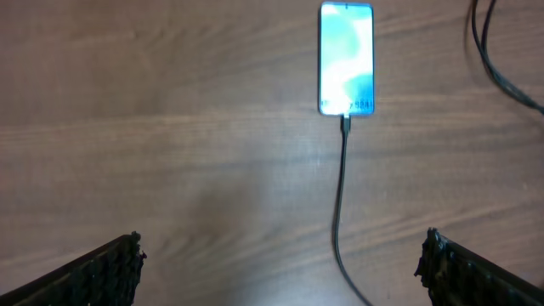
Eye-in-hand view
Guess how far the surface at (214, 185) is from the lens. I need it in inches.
14.3

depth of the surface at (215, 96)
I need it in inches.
14.8

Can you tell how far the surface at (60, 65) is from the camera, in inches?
14.7

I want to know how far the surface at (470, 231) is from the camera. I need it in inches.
14.5

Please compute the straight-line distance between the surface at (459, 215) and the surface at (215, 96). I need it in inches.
14.4

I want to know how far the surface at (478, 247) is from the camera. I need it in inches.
14.4

